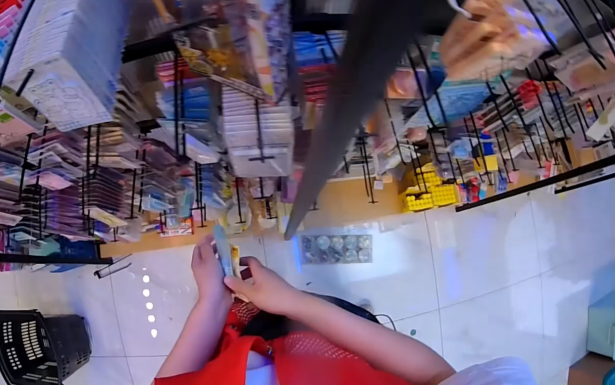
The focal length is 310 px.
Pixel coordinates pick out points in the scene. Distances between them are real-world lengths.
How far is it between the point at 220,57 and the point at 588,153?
1.034m

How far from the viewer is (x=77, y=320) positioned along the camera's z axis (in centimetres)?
94.4

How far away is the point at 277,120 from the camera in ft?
1.392

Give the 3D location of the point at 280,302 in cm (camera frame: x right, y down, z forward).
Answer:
(-3.6, 14.4, 39.0)

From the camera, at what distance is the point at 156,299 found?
2836 millimetres

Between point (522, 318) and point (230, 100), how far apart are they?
1.846 metres

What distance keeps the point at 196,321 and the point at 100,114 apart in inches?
11.41

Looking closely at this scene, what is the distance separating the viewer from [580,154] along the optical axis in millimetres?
687

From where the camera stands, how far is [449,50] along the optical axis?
14.23 inches

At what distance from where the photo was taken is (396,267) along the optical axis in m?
1.784

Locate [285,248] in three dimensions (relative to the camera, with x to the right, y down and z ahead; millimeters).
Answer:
(-94, 233, 1297)

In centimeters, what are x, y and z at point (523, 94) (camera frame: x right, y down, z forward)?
(45.8, -22.1, 52.3)

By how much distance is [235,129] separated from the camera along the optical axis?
41.6 cm

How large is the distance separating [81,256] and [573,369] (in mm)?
2875

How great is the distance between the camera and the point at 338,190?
1347mm

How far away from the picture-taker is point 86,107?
9.79 inches

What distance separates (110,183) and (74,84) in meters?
0.594
